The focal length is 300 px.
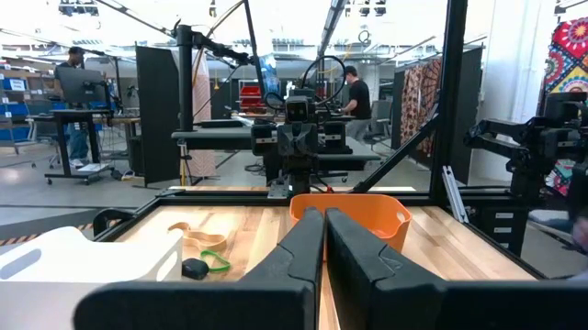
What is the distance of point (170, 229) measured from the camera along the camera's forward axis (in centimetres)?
60.6

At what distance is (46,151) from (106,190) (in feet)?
7.73

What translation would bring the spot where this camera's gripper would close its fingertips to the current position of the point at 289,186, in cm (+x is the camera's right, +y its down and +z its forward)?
(-2.8, 3.2, 69.5)

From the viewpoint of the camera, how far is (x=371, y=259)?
0.218 ft

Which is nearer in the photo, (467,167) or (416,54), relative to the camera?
(467,167)

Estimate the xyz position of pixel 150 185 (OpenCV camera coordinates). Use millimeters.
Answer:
(-1823, 224, 3696)

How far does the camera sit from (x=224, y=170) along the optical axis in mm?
4179

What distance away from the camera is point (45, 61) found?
192.01 inches

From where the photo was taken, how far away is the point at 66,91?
136.73 inches

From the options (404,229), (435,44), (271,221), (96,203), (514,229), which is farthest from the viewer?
(435,44)

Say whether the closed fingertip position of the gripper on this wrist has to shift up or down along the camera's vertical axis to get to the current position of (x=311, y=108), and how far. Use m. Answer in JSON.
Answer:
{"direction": "up", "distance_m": 0.141}

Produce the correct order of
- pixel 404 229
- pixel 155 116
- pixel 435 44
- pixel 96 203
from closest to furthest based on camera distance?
pixel 404 229
pixel 96 203
pixel 155 116
pixel 435 44

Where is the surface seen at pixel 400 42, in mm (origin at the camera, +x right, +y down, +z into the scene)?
(1625, -1967, 4648)

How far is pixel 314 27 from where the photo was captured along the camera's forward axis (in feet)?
14.48

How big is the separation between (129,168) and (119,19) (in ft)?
7.95

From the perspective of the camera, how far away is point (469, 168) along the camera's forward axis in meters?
3.74

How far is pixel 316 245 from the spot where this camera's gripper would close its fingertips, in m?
0.04

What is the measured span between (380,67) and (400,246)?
5.09 metres

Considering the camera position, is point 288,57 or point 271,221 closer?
point 271,221

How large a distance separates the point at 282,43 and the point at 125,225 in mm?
4397

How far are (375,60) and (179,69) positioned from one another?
169.04 inches

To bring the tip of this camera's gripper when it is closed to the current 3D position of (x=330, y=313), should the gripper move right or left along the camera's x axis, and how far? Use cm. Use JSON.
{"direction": "right", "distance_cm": 3.3}

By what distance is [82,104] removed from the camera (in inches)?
147.10

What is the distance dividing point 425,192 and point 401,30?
4545mm

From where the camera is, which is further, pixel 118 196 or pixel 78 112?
pixel 78 112

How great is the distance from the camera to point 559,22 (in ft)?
8.72

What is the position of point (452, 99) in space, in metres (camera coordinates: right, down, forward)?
(0.372, -0.163, 0.707)
